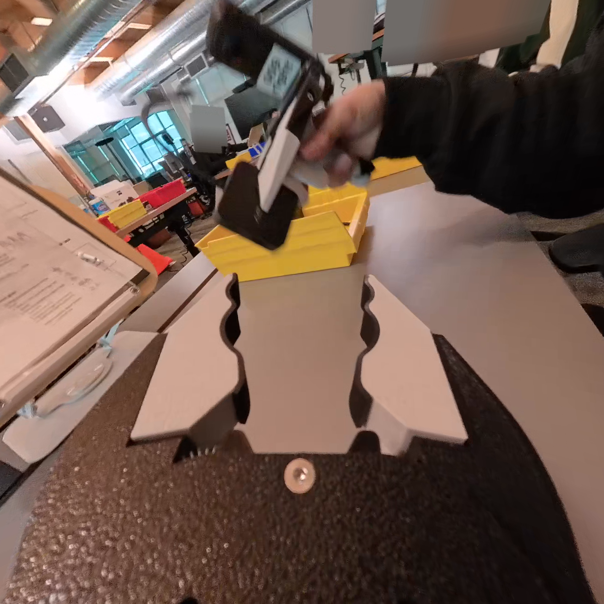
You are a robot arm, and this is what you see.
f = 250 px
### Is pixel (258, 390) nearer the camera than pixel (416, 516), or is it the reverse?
pixel (416, 516)

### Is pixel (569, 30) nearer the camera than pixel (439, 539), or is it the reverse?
pixel (439, 539)

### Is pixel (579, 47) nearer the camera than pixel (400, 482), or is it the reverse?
pixel (400, 482)

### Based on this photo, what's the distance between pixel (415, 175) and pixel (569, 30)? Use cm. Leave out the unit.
45

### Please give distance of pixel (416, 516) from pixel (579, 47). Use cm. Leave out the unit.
105

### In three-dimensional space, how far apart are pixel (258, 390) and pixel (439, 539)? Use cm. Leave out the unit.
27

